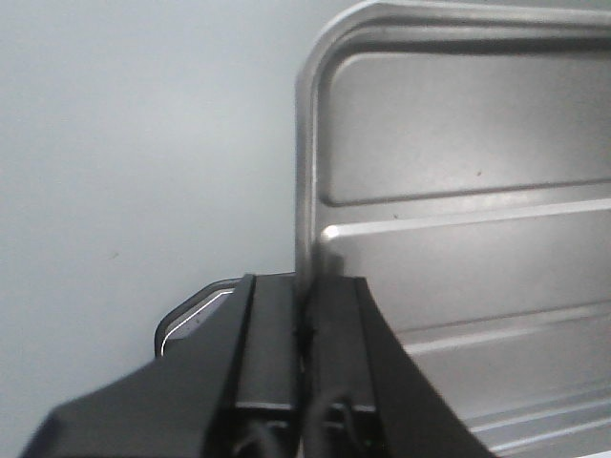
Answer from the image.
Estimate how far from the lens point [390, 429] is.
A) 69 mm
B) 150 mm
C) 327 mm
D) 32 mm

A

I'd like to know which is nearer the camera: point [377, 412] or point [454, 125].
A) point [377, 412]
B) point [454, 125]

A

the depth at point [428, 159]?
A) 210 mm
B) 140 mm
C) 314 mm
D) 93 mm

B

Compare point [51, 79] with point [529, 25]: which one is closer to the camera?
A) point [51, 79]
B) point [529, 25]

B

